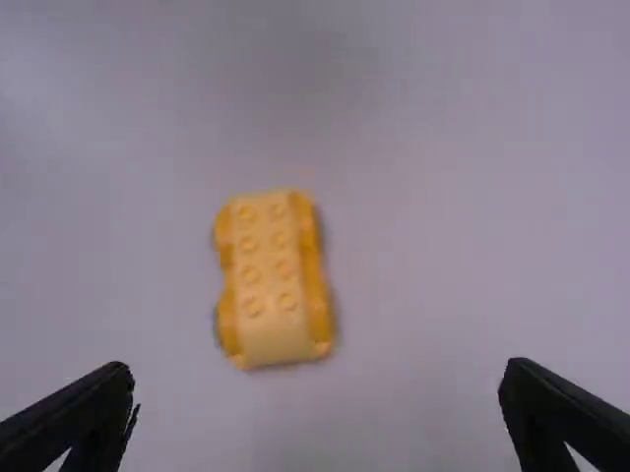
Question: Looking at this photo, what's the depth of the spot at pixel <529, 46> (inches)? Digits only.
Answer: 10.9

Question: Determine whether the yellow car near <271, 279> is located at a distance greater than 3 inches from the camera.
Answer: yep

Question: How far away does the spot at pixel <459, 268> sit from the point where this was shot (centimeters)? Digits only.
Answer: 21.5

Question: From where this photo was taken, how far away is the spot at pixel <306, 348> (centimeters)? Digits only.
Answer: 17.8

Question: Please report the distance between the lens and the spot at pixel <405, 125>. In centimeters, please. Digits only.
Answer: 25.7

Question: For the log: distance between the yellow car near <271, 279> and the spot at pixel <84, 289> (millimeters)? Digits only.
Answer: 125

